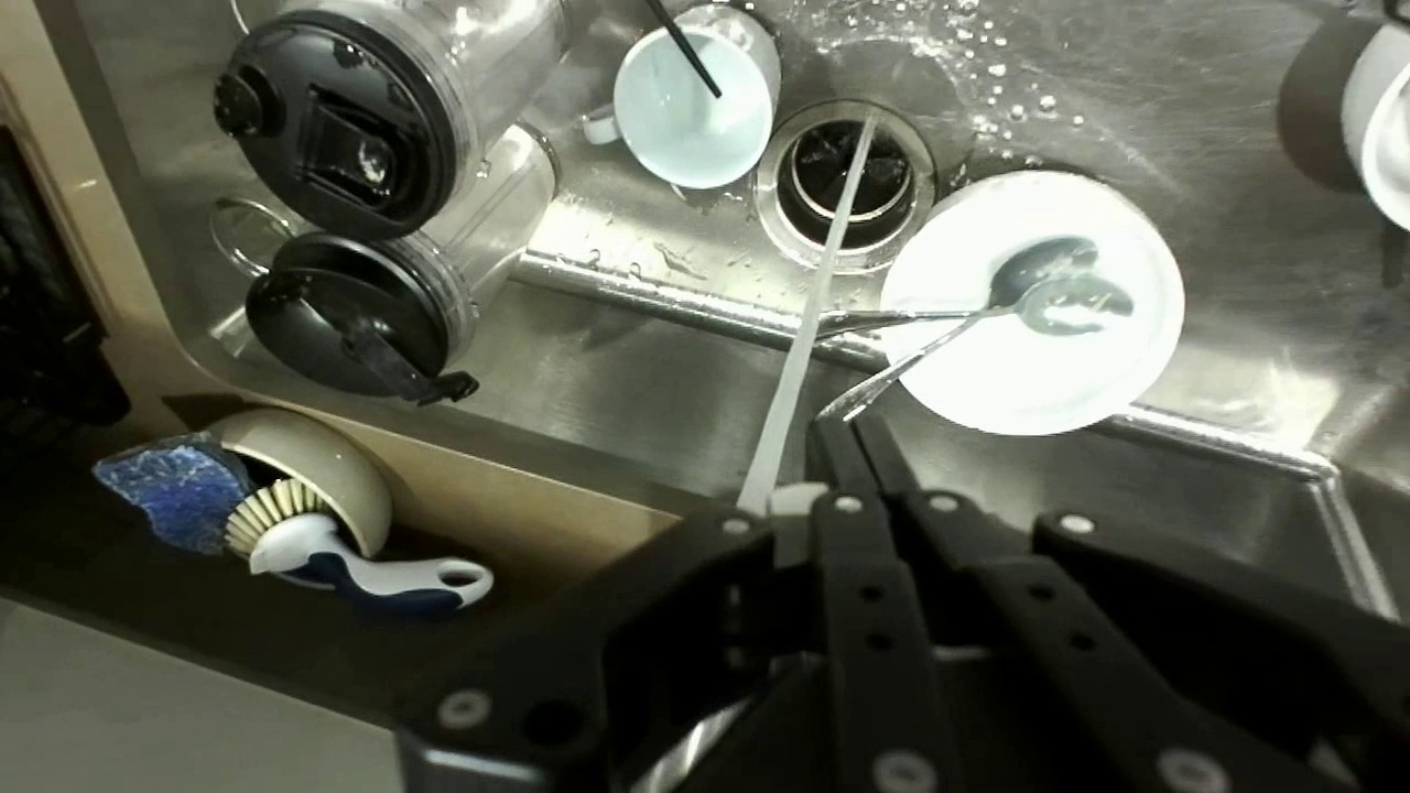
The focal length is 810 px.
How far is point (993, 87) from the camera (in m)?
0.473
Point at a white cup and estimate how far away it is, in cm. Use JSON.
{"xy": [692, 133], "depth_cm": 45.6}
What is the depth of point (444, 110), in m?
0.341
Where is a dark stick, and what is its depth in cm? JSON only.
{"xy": [712, 86], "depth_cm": 43.6}
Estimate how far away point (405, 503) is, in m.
0.530
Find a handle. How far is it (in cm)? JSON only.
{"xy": [409, 587], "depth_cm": 49.1}
